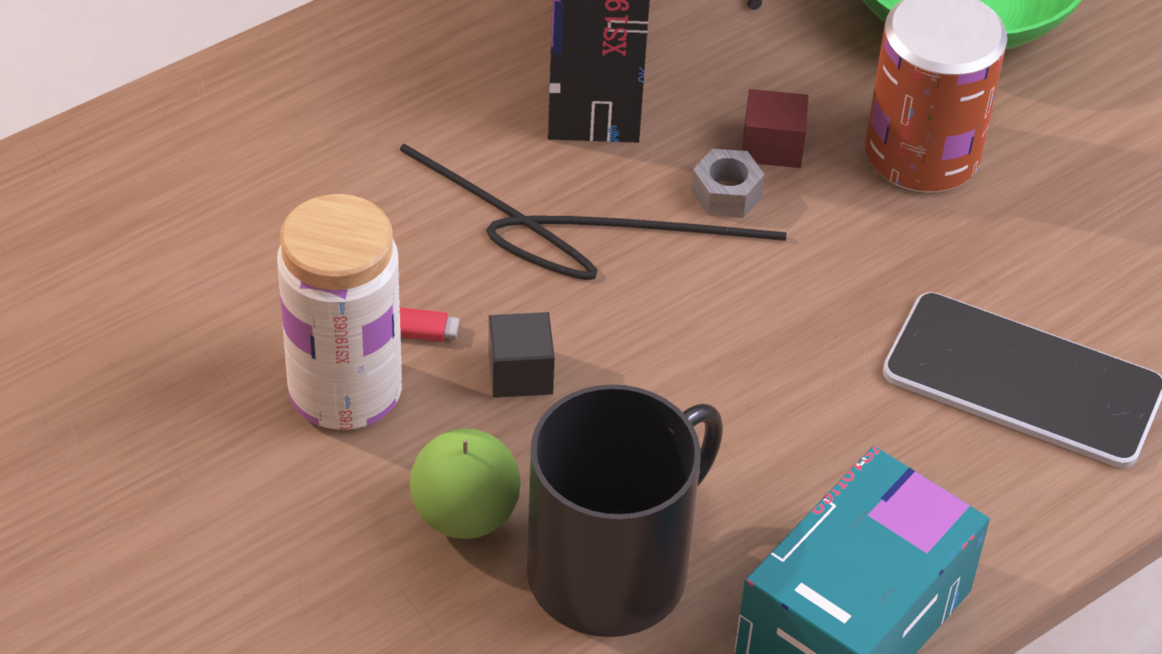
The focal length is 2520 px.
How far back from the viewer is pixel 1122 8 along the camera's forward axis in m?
1.706

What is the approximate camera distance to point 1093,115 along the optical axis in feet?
5.370

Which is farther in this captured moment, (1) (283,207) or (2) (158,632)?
(1) (283,207)

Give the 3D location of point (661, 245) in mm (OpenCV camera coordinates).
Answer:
(49, -50, 1549)

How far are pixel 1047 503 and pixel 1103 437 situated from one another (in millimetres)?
56

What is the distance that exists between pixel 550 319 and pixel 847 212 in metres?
0.207

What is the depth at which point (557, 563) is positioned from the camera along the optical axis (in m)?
1.327

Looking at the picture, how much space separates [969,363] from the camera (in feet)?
4.870

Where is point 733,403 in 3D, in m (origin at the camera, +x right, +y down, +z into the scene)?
(0.089, 0.045, 1.469)

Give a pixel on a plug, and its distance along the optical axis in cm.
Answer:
(427, 324), 148.7 cm

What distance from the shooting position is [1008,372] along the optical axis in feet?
4.859

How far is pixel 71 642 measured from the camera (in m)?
1.346

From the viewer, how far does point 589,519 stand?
1283mm

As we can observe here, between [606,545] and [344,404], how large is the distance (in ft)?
0.669

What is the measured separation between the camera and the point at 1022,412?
1.461 meters

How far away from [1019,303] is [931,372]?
0.287 feet

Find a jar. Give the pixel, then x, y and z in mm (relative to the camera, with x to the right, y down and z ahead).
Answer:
(340, 311), at (-130, -8, 1361)

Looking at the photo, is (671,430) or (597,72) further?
(597,72)

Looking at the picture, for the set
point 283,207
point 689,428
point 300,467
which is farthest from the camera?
point 283,207
